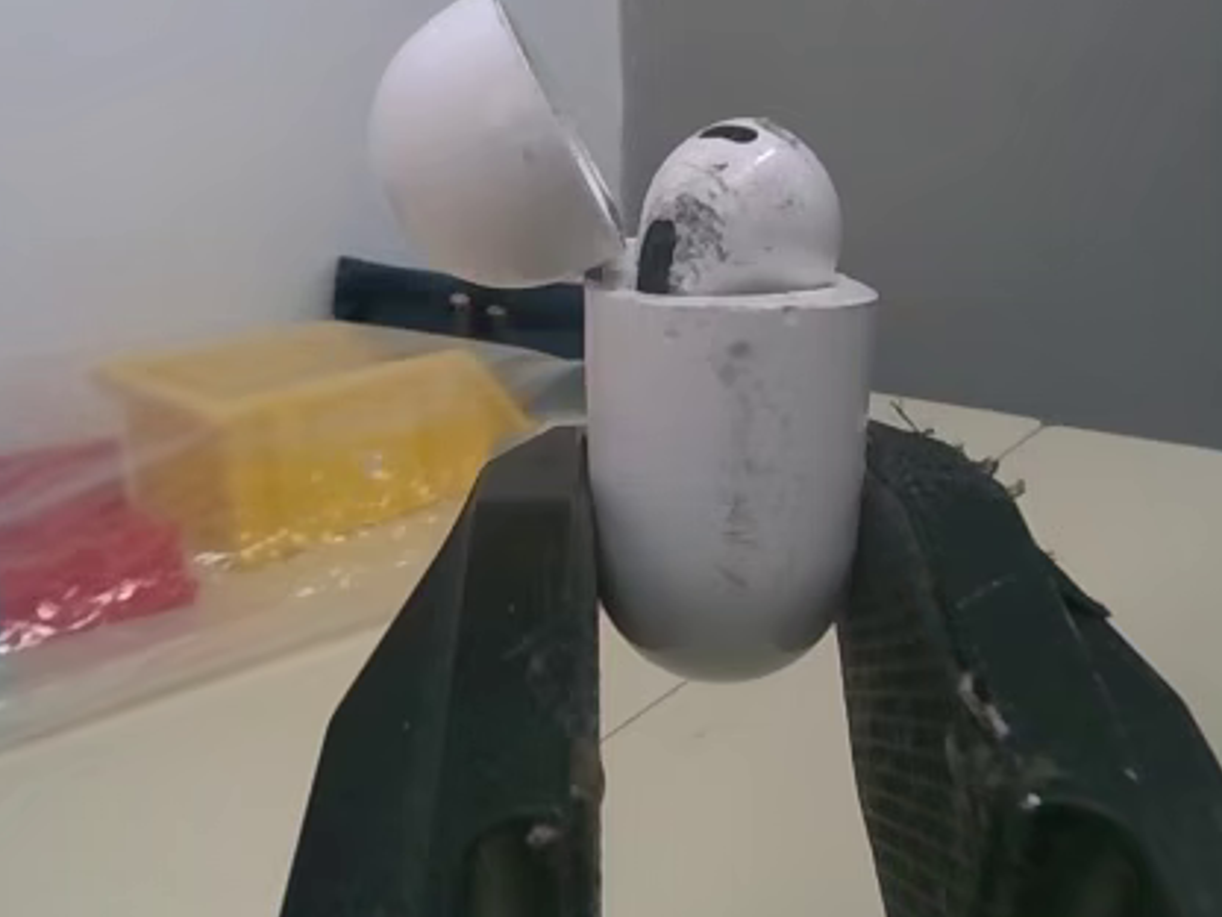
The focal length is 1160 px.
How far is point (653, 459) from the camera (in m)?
0.079
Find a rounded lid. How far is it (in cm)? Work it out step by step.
Pixel: (494, 186)
Opposite edges: (409, 42), (548, 281)
Span in pixels = √((548 - 409)² + (281 - 42)²) = 276 px
True span ≈ 1.9 cm
Depth = focal length × true span / span in pixels = 1160 × 1.9 / 276 = 8.0 cm
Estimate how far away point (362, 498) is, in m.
0.502
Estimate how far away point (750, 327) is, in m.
0.073
